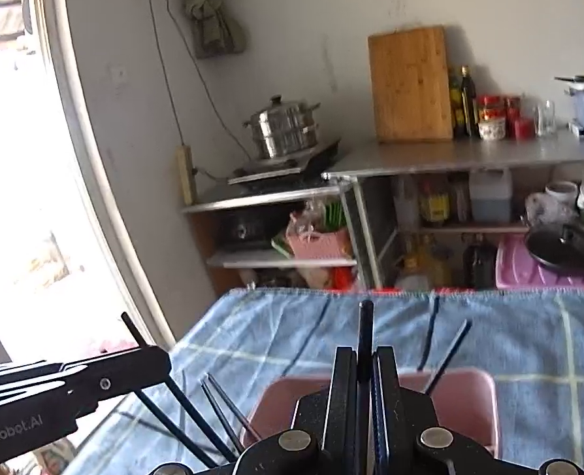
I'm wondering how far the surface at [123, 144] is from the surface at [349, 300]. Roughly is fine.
116 cm
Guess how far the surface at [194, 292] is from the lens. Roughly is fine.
167 cm
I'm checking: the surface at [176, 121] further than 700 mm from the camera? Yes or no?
yes
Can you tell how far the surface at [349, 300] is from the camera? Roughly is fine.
58 cm
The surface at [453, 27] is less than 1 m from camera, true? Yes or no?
no
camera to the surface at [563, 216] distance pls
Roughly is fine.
116 cm
